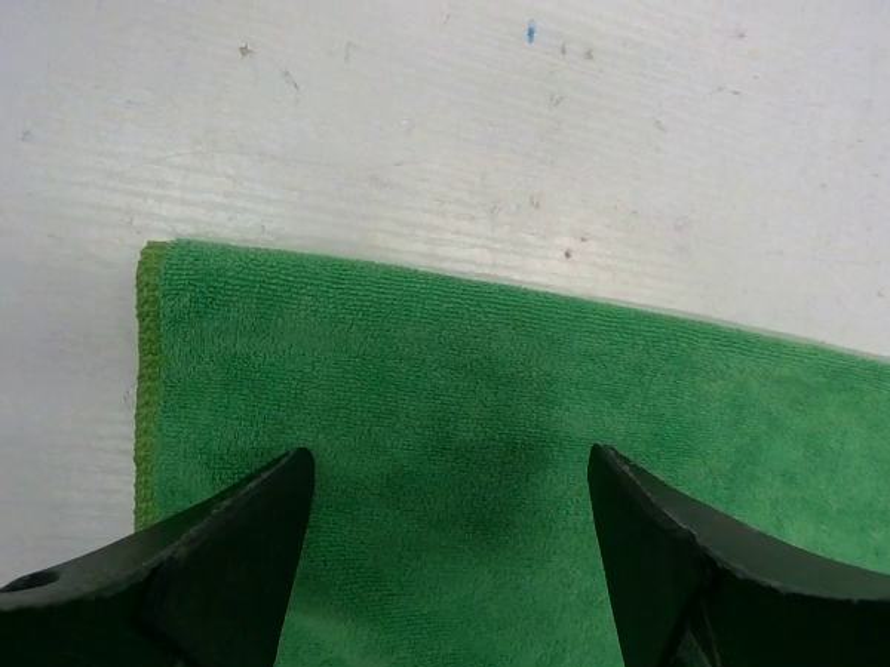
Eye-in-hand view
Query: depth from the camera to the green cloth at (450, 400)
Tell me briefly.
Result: About 6 in from the camera.
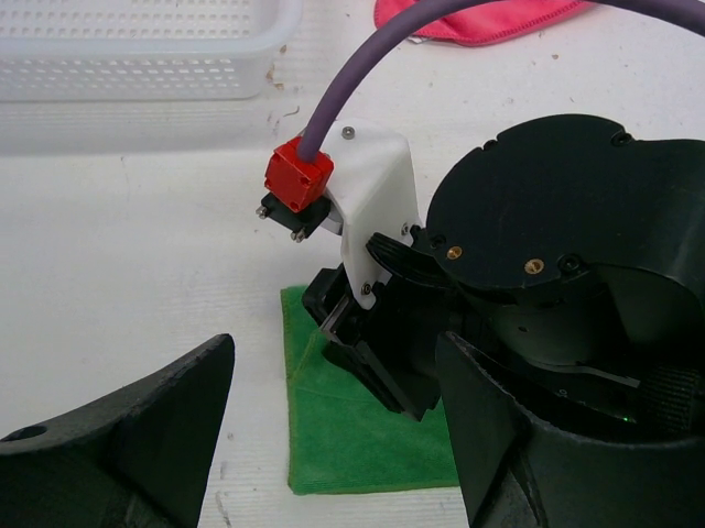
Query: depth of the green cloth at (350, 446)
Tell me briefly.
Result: About 12 in from the camera.
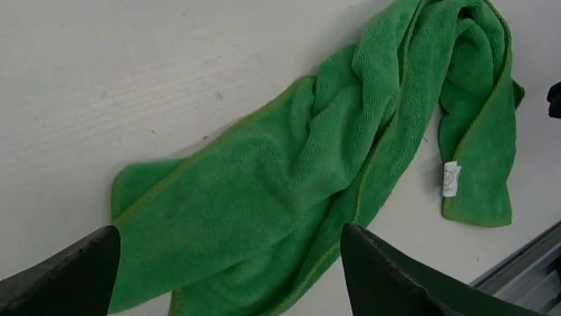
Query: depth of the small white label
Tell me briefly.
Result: About 14 in from the camera.
